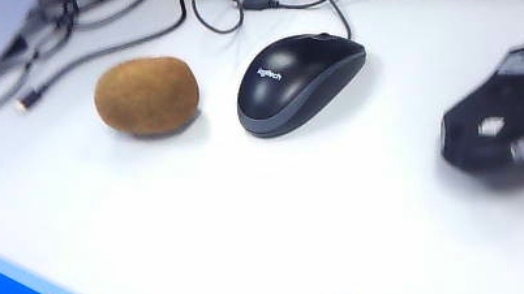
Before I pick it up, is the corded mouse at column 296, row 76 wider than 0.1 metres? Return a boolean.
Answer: False
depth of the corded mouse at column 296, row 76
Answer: ~0.387 metres
